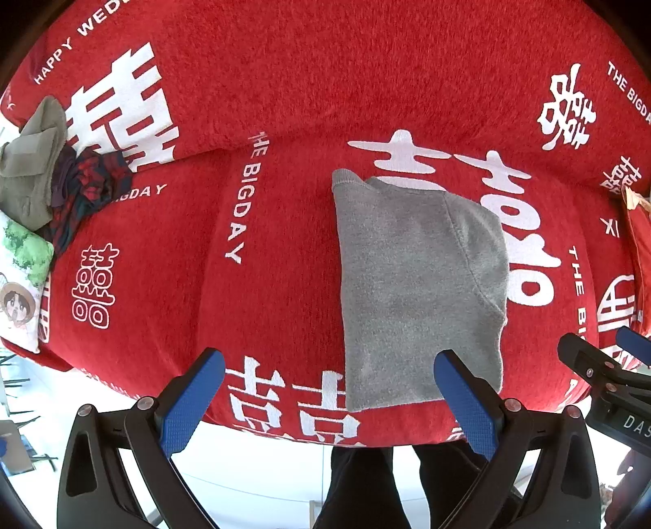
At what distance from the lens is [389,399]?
279mm

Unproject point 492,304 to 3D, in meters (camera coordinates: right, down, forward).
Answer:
(0.219, 0.043, 0.277)

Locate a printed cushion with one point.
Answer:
(20,285)

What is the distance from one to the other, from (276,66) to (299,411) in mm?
538

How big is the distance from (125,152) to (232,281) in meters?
0.504

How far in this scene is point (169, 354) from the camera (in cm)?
36.9

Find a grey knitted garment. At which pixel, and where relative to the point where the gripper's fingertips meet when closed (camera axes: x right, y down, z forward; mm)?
[415, 285], offset (116, -17, 181)

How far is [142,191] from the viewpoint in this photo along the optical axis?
1.553 feet

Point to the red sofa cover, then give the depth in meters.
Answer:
(285,252), 0.391 meters

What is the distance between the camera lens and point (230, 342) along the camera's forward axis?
367mm

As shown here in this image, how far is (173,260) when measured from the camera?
1.391 ft

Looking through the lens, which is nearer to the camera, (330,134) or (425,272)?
(425,272)

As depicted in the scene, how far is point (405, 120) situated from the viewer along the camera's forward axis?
0.384m

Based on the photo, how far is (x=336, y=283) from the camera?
1.191 ft

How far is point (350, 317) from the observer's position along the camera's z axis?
314mm

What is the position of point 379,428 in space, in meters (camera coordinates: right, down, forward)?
(0.081, 0.235, 0.321)

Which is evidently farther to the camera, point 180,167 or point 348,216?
point 180,167

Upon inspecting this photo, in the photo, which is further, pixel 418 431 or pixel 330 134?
pixel 330 134

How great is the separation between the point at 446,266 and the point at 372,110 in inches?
11.64

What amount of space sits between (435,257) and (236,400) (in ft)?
1.209
